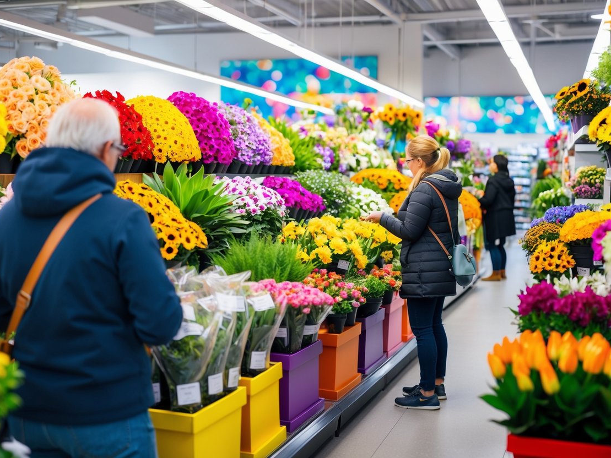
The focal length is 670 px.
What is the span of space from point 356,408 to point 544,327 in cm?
195

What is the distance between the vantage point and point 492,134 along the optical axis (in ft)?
60.6

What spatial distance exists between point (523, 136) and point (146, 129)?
16.5 metres

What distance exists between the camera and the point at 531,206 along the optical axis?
14.0m

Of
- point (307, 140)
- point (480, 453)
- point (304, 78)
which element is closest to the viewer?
point (480, 453)

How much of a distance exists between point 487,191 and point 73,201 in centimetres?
850

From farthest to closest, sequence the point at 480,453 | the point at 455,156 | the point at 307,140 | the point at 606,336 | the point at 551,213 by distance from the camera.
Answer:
1. the point at 455,156
2. the point at 307,140
3. the point at 551,213
4. the point at 480,453
5. the point at 606,336

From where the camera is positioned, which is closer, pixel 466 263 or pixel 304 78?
pixel 466 263

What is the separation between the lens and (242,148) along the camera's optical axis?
4.48 meters

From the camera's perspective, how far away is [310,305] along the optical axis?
10.5ft

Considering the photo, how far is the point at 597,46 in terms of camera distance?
20.2 feet

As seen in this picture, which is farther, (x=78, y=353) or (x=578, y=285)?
(x=578, y=285)

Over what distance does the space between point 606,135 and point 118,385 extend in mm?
2958

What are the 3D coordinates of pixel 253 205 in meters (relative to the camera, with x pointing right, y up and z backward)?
(-0.30, 0.14, -3.88)

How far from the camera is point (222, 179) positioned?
4026 millimetres

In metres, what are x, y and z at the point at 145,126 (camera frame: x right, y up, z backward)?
(-0.86, 0.55, -3.61)

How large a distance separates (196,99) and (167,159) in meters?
0.69

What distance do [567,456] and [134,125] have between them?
8.60ft

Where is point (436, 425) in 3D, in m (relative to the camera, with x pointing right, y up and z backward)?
(0.78, -1.18, -3.98)

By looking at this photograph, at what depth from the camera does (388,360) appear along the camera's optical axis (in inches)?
192

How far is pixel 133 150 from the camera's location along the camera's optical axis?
3.46 metres

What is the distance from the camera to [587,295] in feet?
7.61
